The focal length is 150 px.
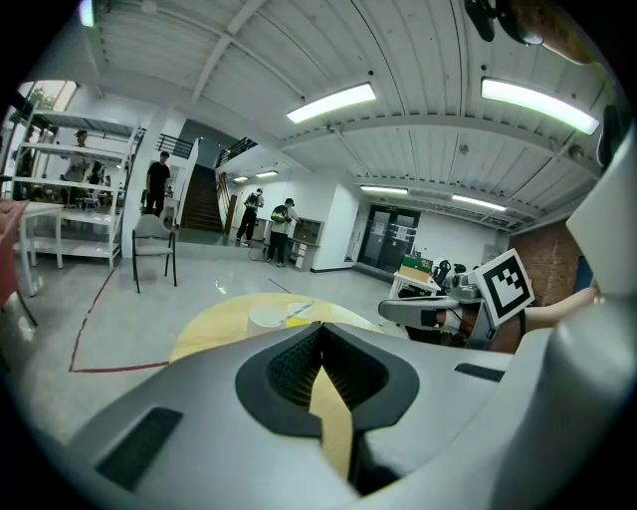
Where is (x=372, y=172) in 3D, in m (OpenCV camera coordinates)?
(1.464, -2.233, 3.755)

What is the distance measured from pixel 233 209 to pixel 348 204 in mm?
3789

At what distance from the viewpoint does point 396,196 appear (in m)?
4.443

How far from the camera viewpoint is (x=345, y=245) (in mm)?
4799

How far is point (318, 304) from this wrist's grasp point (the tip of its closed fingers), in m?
0.544

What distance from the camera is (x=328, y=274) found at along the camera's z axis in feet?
13.731

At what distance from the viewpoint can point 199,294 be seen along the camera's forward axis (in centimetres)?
156.9

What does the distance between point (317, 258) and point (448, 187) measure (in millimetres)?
3806

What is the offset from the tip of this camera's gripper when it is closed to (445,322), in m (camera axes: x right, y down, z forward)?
(0.147, 0.032, 0.034)

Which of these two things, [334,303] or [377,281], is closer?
[334,303]

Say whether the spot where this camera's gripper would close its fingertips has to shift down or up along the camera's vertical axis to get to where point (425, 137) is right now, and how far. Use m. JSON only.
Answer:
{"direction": "up", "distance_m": 1.980}

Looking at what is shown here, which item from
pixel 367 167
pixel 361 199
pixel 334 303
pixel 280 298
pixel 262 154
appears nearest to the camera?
pixel 280 298

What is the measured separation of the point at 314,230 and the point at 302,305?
142.74 inches

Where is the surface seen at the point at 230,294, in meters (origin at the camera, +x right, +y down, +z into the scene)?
(-1.221, 0.562, 1.841)

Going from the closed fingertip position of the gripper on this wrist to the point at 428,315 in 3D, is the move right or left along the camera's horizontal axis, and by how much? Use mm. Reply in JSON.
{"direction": "right", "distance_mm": 128}

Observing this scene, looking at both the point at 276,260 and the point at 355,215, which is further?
the point at 355,215

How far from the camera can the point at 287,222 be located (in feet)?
11.465

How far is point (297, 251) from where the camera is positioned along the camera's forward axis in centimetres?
407.5

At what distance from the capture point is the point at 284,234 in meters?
3.553

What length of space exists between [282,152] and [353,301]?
3.858m

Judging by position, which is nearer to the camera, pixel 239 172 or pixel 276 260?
pixel 276 260

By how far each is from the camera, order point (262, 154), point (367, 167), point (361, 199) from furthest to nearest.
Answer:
1. point (361, 199)
2. point (262, 154)
3. point (367, 167)

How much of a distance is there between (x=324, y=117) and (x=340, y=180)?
1.876 m

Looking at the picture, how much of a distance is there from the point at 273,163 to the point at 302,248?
3.330 metres

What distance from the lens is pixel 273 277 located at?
2.884 meters

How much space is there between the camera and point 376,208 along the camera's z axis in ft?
16.949

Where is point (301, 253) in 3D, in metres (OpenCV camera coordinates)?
(-0.471, 0.006, 3.743)
